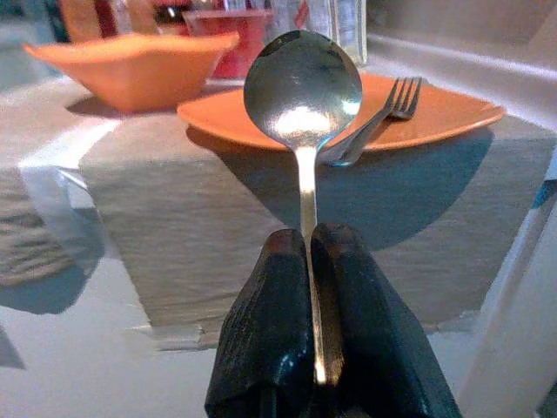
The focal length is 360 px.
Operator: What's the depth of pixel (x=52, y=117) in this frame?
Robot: 33.1 cm.
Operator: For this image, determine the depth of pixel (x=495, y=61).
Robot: 31.3 cm.
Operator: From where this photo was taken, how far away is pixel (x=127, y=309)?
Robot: 32.1 cm.
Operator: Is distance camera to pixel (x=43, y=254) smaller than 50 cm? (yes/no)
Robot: Yes.
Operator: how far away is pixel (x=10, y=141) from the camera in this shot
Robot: 26.9 cm.
